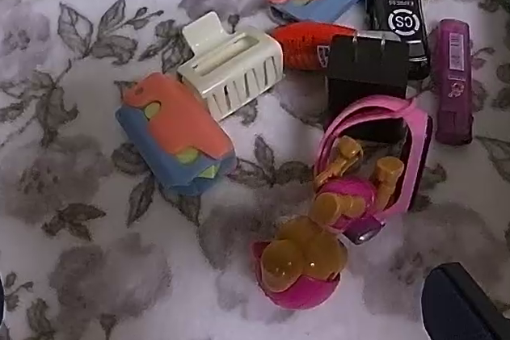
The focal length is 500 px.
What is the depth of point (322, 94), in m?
0.27
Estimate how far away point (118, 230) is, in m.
0.26
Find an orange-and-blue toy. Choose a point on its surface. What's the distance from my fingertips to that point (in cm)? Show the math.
Where the fingertips would meet: at (208, 254), depth ≈ 13.1 cm
Orange-and-blue toy: at (187, 150), depth ≈ 25.2 cm
Ahead = object depth - fingertip depth = 25.2 - 13.1 = 12.1 cm
Right of the fingertips ≈ -1.1 cm
Down from the fingertips ≈ -2.2 cm
Distance = sqrt(ahead^2 + right^2 + down^2) = sqrt(12.1^2 + (-1.1)^2 + (-2.2)^2) = 12.3 cm
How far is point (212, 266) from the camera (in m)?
0.23
